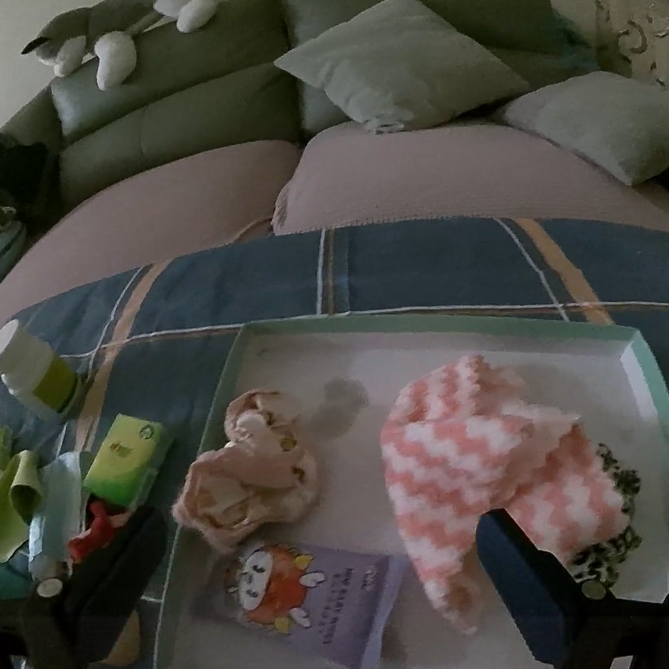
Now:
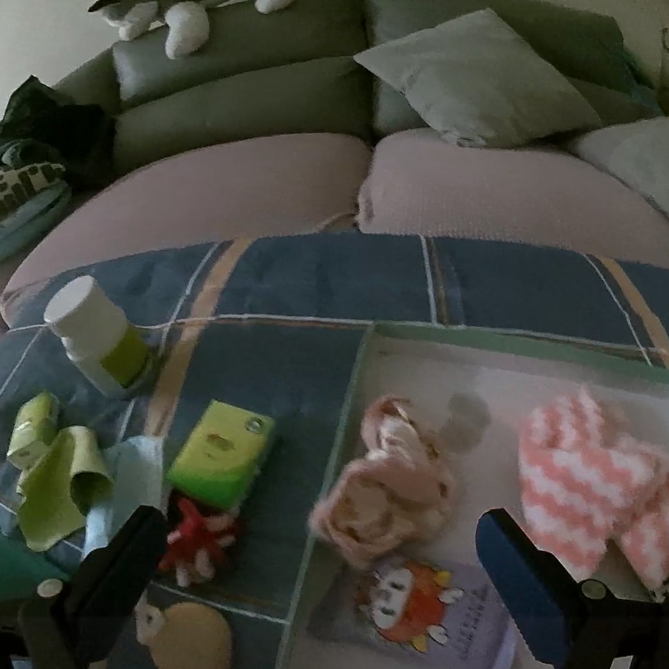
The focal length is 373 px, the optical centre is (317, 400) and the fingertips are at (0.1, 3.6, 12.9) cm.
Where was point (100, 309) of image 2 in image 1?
[28, 346]
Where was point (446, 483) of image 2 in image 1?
[303, 468]
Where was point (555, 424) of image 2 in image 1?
[420, 398]
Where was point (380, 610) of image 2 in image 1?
[245, 592]
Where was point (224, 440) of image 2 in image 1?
[123, 448]
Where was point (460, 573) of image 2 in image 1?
[321, 557]
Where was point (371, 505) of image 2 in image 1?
[227, 493]
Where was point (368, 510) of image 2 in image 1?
[225, 498]
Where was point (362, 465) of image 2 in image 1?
[206, 457]
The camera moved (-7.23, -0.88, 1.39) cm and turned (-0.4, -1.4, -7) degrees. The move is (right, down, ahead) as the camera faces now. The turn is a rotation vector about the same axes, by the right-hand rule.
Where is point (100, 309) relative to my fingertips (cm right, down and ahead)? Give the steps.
In image 1: (28, 346)
Lens distortion: too large to triangulate
Estimated depth ≈ 22.8 cm
Right of the camera ≈ -15.5 cm
Down from the camera ≈ -6.5 cm
From the fingertips = (right, down, depth) - fingertips = (-15.5, -6.5, 22.8) - (0.1, 3.6, 12.9) = (-15.6, -10.1, 9.9) cm
Between the fingers? no
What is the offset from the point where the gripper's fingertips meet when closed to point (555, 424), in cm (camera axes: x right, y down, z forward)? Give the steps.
In image 1: (420, 398)
Lens distortion: too large to triangulate
Estimated depth ≈ 17.5 cm
Right of the camera ≈ 13.2 cm
Down from the camera ≈ 1.4 cm
From the fingertips = (right, down, depth) - fingertips = (13.2, 1.4, 17.5) - (0.1, 3.6, 12.9) = (13.1, -2.2, 4.6) cm
Between the fingers? no
